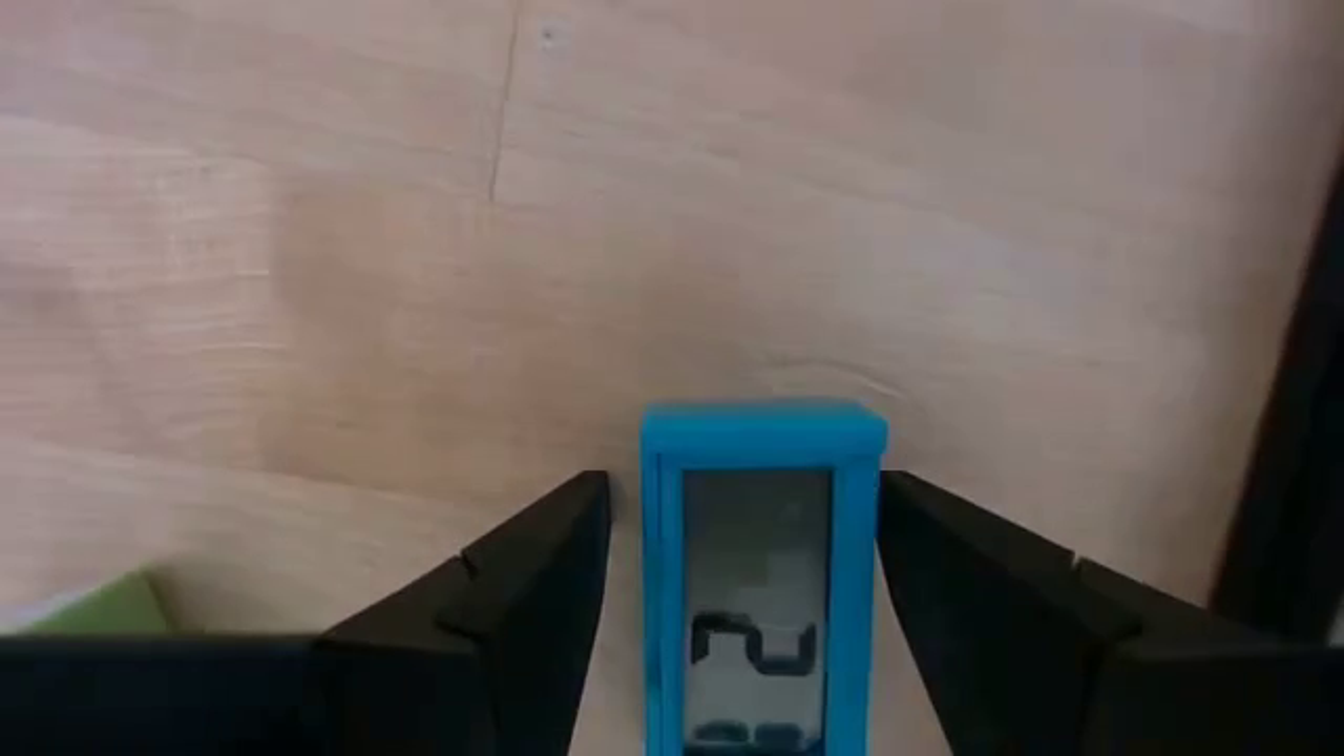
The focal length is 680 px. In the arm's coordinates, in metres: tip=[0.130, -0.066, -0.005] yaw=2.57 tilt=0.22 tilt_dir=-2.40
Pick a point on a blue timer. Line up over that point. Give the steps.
Blue timer: pixel (761, 578)
Going straight down, the gripper lands at: (740, 497)
Error right in the image ≈ 0.001 m
Error up in the image ≈ -0.008 m
Image right, in the arm's axes = (cos(yaw), sin(yaw)) = (cos(2.57), sin(2.57)) = (-0.841, 0.541)
Image up, in the arm's axes = (-sin(yaw), cos(yaw)) = (-0.541, -0.841)
Move = error right × image right + error up × image up = 0.001 × (-0.841, 0.541) + (-0.008) × (-0.541, -0.841) = (0.003, 0.007) m
New position = tip + move = (0.130, -0.066) + (0.003, 0.007) = (0.133, -0.059) m
Distance to move = √(0.003² + 0.007²) = 0.008 m
Lined up already (within 0.02 m)? 0.008 < 0.02, so yes
